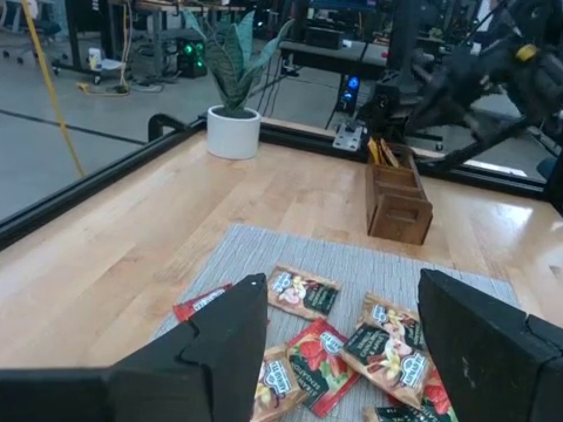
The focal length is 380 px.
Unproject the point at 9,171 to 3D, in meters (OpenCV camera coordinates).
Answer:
(-1.576, -0.228, 2.297)

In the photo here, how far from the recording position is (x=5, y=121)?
296.5 centimetres

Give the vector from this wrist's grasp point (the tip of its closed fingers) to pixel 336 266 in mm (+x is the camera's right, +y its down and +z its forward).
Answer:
(48, 45, 333)

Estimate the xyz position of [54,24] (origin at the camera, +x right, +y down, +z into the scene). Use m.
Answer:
(-2.591, -2.143, 4.504)

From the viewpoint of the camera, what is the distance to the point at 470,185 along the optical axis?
2.354 feet

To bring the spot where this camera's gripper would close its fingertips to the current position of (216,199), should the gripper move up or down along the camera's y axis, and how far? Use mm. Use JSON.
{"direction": "up", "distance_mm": 36}

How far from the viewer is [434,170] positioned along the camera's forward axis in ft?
2.405

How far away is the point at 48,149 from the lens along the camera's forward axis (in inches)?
102.90

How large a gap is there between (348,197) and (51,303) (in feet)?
1.373

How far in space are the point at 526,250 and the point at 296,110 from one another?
107.88 inches

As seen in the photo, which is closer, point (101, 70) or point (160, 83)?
point (101, 70)

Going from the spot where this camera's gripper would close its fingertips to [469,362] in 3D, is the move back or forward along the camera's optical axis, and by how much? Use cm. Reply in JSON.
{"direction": "back", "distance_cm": 3.3}

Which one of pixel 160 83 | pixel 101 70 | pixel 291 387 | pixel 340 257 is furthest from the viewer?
pixel 160 83

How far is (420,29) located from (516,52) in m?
0.228

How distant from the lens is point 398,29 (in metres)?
0.660

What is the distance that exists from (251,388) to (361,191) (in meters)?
0.570

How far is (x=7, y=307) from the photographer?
341 mm

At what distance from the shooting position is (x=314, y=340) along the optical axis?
320 mm

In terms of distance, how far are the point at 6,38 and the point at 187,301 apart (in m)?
6.340

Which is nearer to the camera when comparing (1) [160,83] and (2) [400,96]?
(2) [400,96]

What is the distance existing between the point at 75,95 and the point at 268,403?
413.0cm

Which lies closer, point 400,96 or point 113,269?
point 113,269

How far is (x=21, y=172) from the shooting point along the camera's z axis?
229.7cm

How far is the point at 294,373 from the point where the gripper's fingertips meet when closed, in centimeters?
20.9

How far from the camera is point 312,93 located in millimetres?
3725

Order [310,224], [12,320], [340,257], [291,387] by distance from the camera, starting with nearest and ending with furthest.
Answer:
[291,387] → [12,320] → [340,257] → [310,224]

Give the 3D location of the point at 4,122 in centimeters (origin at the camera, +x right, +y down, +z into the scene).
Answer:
(-205.9, -65.8, 294.3)
